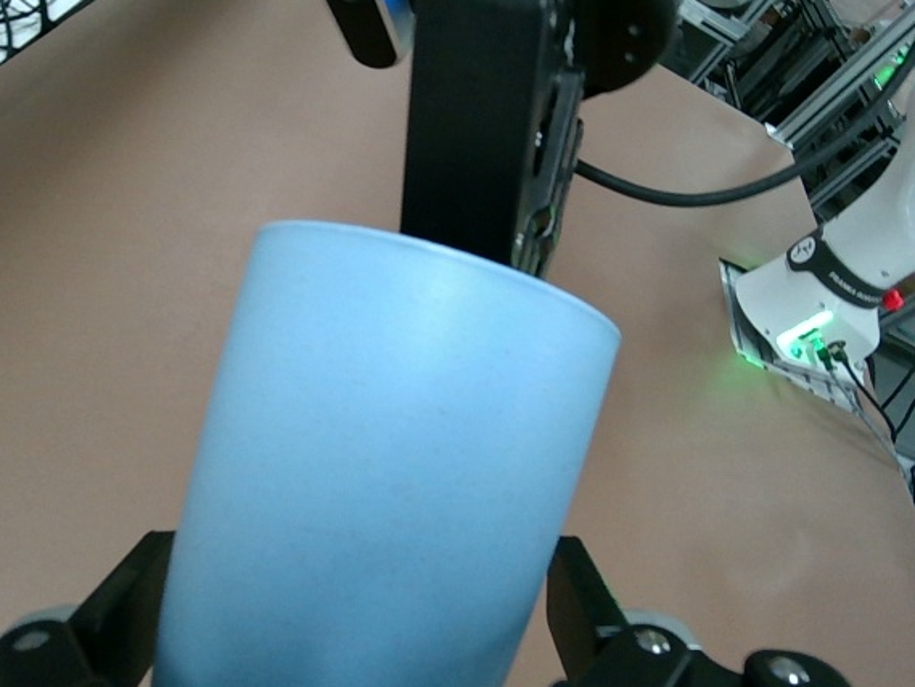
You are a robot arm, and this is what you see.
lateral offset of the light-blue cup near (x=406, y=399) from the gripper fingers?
Roughly 0.011 m to the right for the light-blue cup near (x=406, y=399).
